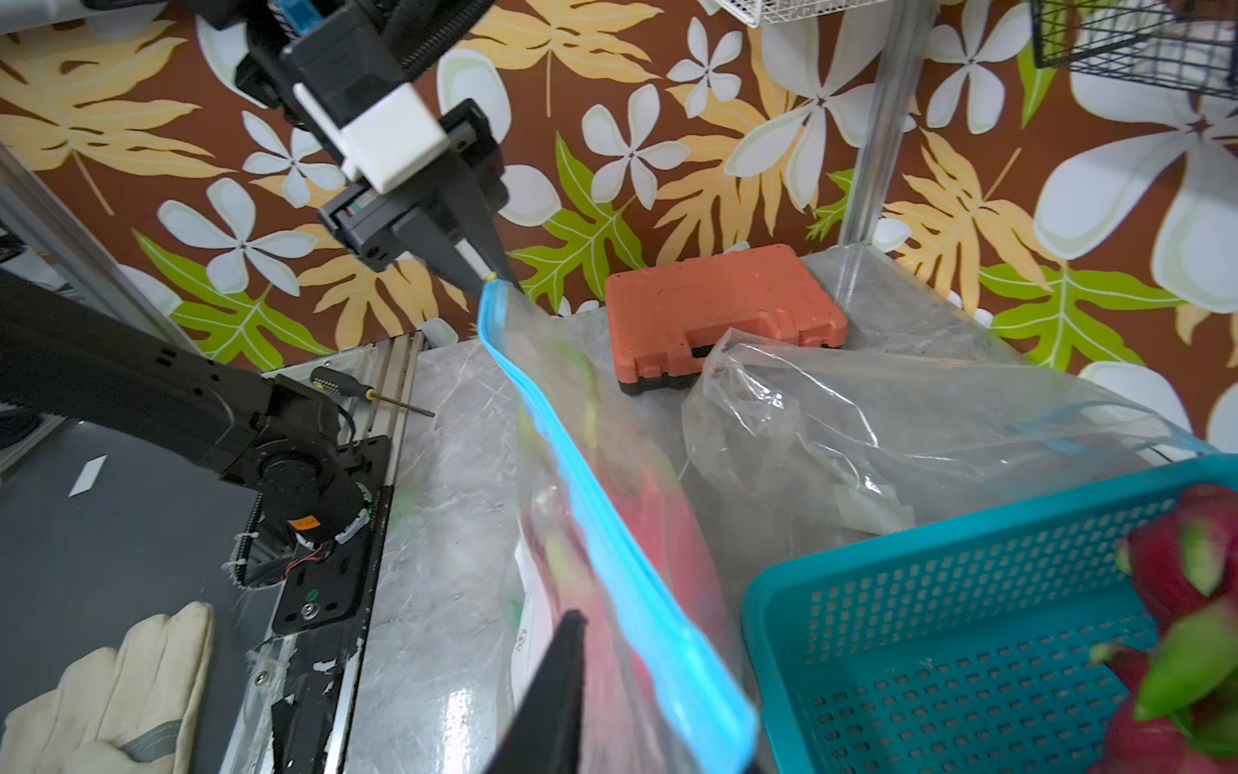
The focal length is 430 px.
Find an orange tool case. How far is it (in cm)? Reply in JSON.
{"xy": [672, 307], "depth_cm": 54.3}
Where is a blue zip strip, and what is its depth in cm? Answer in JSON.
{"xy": [703, 702], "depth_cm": 7.0}
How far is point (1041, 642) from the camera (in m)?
0.303
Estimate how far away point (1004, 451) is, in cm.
25.2
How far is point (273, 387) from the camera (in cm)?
36.5
